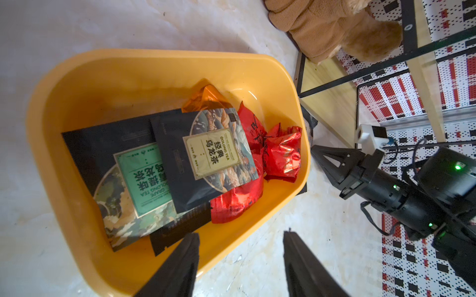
- What distance along the pointing axis separates the jaws from the shallow yellow plastic tub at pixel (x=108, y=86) (centimetres)? Return JSON.
- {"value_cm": 8.0}
- Q: lateral offset of the shallow yellow plastic tub from the end effector's fingertips. [centimetres] Return JSON. Count right as positive.
- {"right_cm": -10.8}
